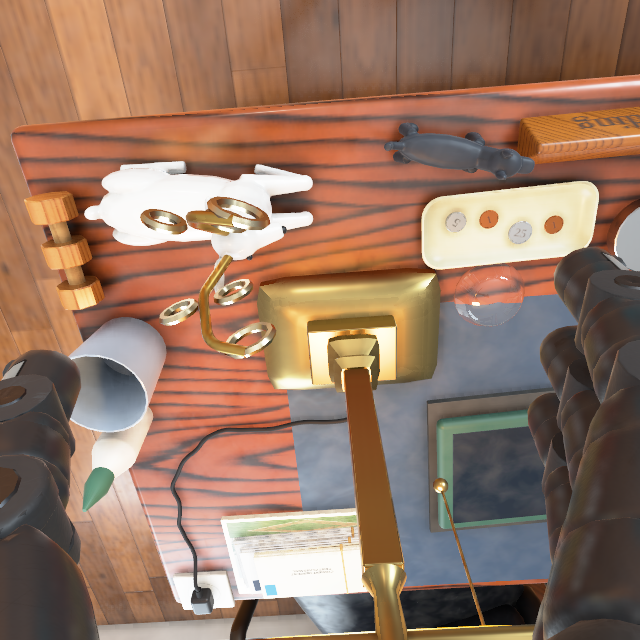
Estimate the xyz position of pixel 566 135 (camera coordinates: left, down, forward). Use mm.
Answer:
(-211, -158, 401)

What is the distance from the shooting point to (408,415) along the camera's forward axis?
587mm

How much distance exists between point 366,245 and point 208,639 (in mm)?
2138

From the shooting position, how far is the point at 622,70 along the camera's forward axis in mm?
1087

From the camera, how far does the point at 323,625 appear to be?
1.17 meters

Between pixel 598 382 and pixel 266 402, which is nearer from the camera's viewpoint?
pixel 598 382

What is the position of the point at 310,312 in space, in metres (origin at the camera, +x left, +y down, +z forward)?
(0.010, -0.008, 0.483)

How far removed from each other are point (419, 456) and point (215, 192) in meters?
0.42

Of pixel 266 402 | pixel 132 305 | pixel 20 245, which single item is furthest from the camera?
pixel 20 245

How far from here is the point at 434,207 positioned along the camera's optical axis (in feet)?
1.51

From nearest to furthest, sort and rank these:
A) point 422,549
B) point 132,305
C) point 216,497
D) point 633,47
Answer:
point 132,305 < point 216,497 < point 422,549 < point 633,47

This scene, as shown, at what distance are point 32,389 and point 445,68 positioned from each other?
1193 mm

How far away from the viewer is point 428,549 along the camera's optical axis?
0.71 metres

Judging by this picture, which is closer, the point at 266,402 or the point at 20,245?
the point at 266,402

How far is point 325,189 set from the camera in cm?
45.8

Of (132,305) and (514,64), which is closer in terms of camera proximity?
(132,305)

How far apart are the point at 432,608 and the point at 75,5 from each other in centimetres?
159.2

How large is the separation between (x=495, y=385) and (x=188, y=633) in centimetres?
207.4

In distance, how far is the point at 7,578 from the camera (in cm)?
6.7

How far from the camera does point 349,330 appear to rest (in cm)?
46.5

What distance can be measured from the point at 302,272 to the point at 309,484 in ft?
1.02

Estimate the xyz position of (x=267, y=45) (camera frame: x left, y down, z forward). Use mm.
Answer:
(118, -619, 1056)

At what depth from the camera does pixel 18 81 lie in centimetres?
108.4
